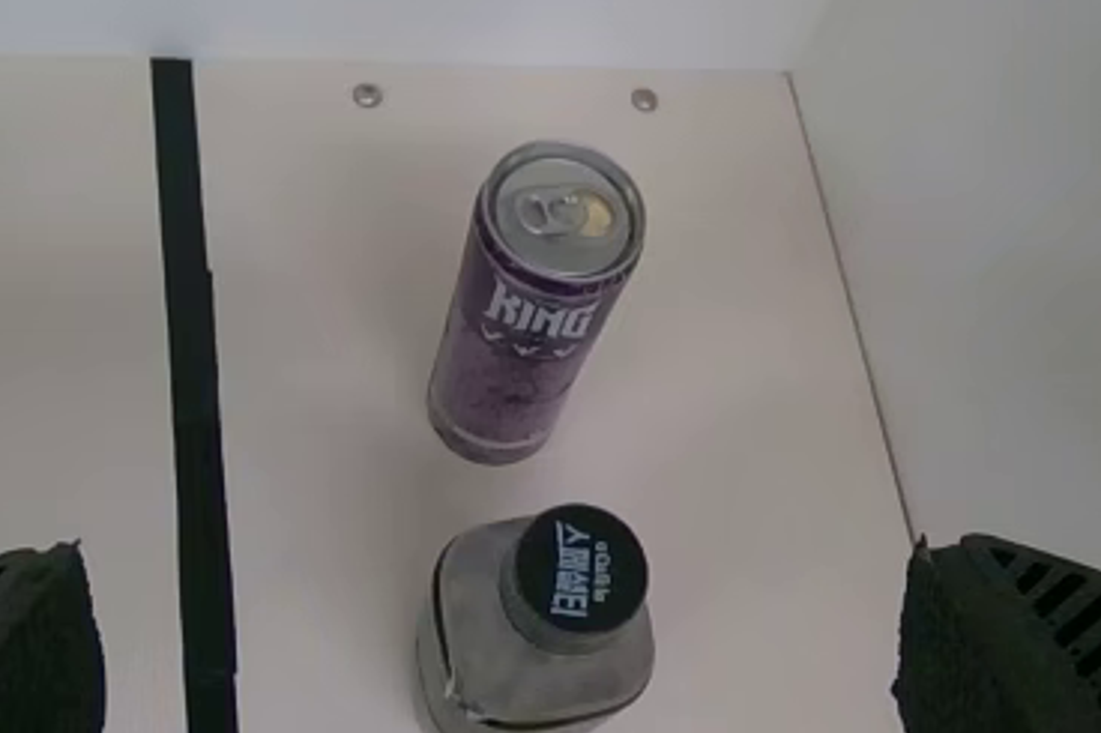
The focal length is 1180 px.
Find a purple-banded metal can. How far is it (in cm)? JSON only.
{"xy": [554, 246], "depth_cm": 37.8}
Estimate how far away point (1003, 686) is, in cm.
8.6
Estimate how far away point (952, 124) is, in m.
0.500
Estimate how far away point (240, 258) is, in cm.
51.7
